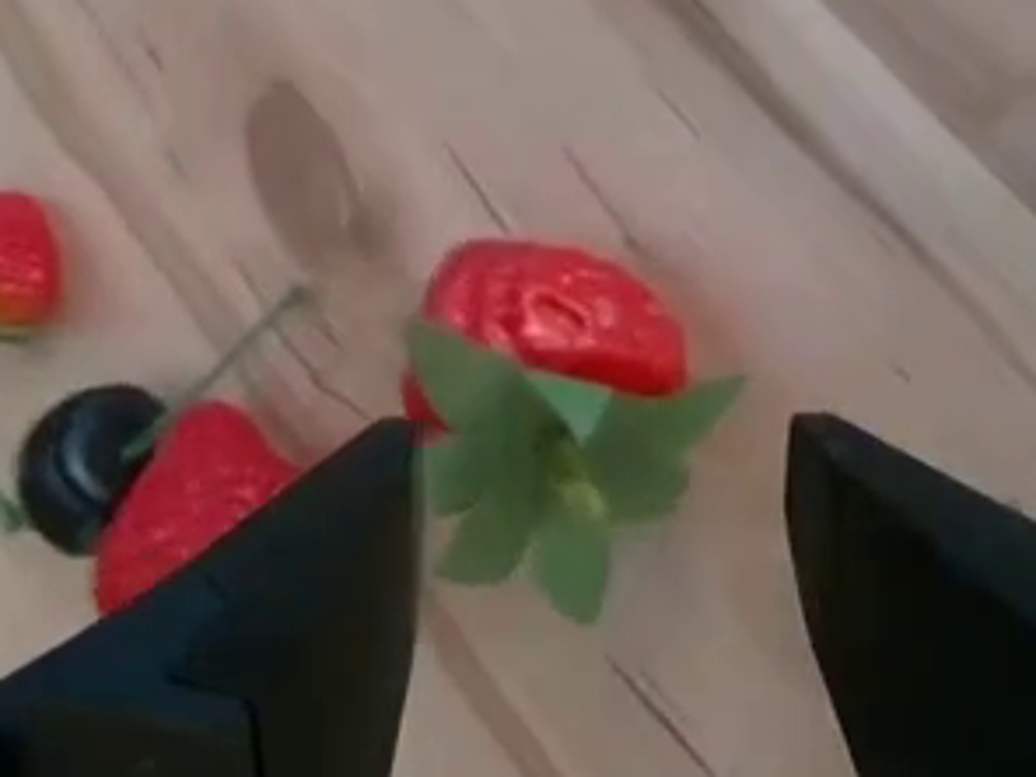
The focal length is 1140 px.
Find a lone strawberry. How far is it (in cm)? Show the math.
Position in the image: (544, 320)
Opposite edges: (460, 583), (619, 266)
Size in the image = sqrt((619 - 460)^2 + (583 - 266)^2) = 355 px
Real size ≈ 3.9 cm
Distance = focal length * real size / size in the image = 1140 * 3.9 / 355 = 12.5 cm
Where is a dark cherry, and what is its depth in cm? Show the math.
Position in the image: (89, 460)
Opposite edges: (35, 532), (125, 386)
Size in the image = sqrt((125 - 35)^2 + (532 - 386)^2) = 172 px
Real size ≈ 2.4 cm
Distance = focal length * real size / size in the image = 1140 * 2.4 / 172 = 15.9 cm
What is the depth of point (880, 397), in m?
0.123
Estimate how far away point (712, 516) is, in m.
0.133
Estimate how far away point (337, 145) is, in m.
0.158
